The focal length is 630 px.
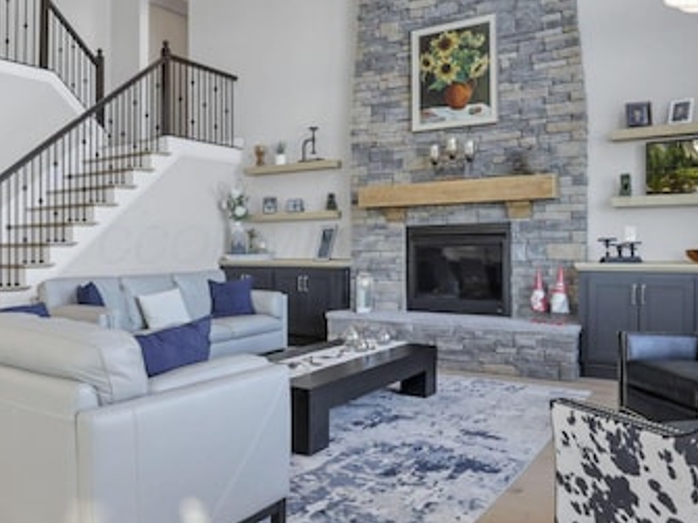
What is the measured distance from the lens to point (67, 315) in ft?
14.0

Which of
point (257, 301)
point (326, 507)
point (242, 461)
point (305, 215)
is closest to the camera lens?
point (242, 461)

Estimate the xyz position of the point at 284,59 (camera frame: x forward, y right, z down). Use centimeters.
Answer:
(760, -82, -247)

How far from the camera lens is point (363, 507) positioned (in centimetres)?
273

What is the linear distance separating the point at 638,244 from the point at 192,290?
384cm

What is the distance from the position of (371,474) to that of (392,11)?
16.9 feet

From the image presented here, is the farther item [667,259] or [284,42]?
[284,42]

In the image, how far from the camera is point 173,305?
506 centimetres

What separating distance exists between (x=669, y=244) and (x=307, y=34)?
4.34 meters

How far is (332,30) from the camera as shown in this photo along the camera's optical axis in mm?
7312

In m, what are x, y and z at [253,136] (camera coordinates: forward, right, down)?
(7.79, -1.23, -1.58)

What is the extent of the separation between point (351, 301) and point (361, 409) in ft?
8.73

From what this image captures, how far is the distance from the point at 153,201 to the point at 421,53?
3.18 m

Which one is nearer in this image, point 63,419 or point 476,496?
point 63,419

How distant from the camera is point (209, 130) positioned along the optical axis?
784 cm

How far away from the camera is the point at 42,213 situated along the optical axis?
257 inches

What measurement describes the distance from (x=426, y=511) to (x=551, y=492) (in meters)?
0.64

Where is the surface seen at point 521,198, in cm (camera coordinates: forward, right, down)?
(607, 149, -57)

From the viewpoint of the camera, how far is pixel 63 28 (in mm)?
7796

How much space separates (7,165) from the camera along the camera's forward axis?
6384 mm

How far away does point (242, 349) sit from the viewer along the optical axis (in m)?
5.29

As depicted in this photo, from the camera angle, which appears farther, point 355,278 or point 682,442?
point 355,278

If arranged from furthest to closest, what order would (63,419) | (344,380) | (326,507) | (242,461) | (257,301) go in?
1. (257,301)
2. (344,380)
3. (326,507)
4. (242,461)
5. (63,419)
